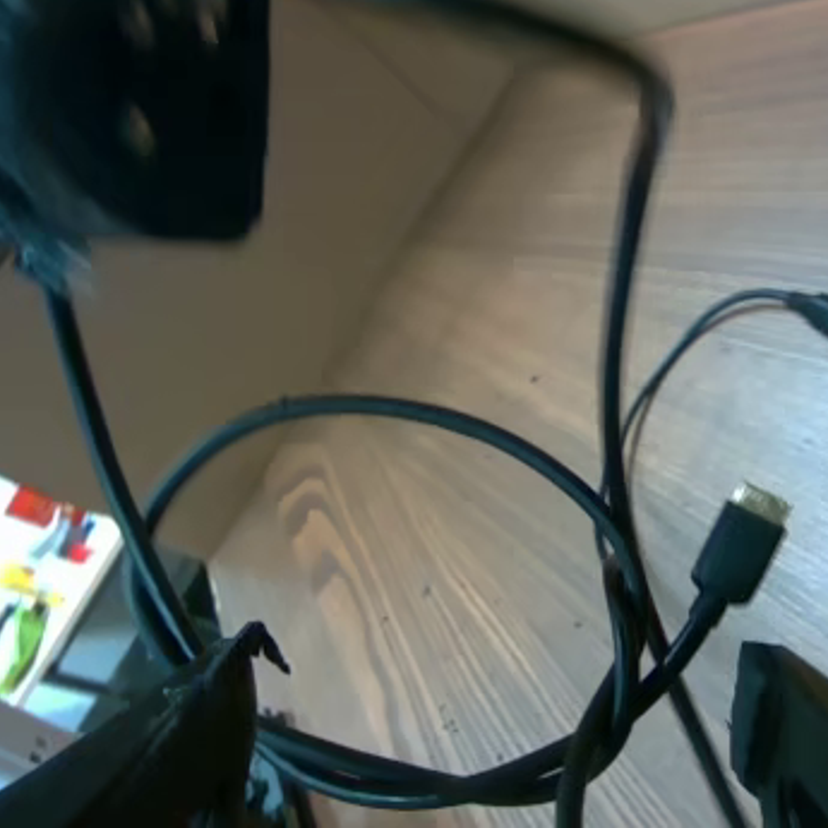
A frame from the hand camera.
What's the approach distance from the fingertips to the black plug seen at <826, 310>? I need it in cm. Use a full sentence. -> Ignoring sideways offset, the black plug seen at <826, 310> is ahead of the fingertips along the gripper's axis by 34.6 cm.
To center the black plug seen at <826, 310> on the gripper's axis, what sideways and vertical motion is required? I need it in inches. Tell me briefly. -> It's 7.0 in right and 2.6 in down.
